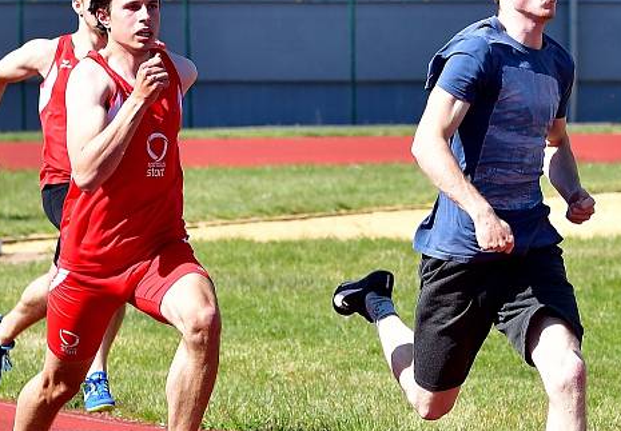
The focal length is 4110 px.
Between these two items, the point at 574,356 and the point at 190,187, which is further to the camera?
the point at 190,187

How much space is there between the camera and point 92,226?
44.1 feet

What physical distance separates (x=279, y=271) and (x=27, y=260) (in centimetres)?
260

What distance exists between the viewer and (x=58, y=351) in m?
13.4

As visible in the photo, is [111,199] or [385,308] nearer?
[111,199]

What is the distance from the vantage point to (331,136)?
7822 cm

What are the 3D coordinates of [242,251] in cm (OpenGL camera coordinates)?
(-55, -29, -3351)

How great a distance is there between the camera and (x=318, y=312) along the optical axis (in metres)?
26.5

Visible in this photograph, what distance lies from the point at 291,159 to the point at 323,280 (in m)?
35.9

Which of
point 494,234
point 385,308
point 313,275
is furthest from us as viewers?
point 313,275

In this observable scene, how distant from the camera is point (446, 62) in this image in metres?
13.2

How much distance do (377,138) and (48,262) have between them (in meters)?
44.6

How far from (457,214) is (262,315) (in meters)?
12.9

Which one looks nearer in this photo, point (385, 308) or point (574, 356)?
point (574, 356)

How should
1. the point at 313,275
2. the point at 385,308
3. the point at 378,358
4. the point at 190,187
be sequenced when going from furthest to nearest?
1. the point at 190,187
2. the point at 313,275
3. the point at 378,358
4. the point at 385,308

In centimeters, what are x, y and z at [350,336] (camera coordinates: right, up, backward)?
(24, -73, -2462)

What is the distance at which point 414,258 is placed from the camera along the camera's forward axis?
1277 inches

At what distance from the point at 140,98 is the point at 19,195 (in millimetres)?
34463

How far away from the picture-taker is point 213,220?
40392mm

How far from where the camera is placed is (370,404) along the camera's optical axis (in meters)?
19.8

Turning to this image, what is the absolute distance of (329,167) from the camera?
56.7m

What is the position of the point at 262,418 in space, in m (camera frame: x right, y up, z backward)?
(-0.23, -0.96, -19.38)

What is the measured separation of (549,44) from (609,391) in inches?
282
